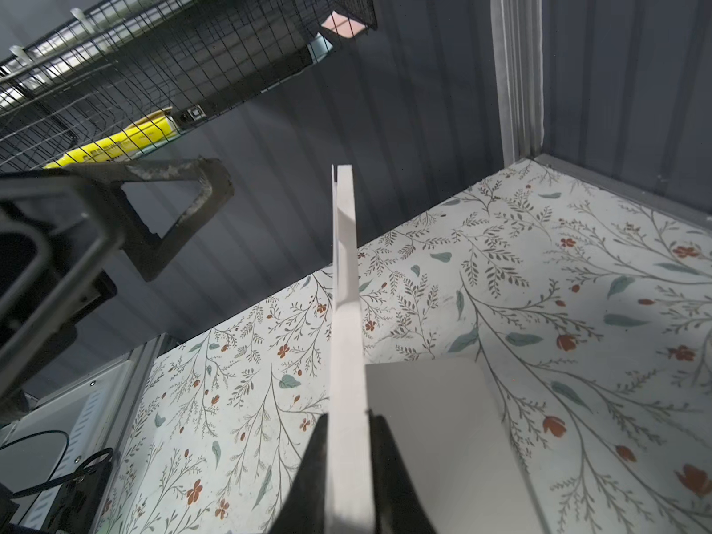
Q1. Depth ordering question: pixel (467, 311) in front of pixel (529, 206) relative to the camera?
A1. yes

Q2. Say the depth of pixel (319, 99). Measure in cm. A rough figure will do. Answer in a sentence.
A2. The depth is 41 centimetres.

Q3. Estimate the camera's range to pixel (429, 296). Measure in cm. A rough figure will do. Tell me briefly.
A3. Close to 37 centimetres.

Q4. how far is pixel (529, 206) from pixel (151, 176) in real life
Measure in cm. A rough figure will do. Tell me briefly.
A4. Straight line: 42 centimetres.

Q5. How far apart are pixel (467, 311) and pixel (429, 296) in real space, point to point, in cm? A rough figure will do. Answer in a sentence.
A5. They're about 5 centimetres apart.

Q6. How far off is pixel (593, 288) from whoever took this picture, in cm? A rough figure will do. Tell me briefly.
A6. Estimated at 29 centimetres.

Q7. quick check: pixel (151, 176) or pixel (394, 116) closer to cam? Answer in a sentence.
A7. Pixel (151, 176) is closer.

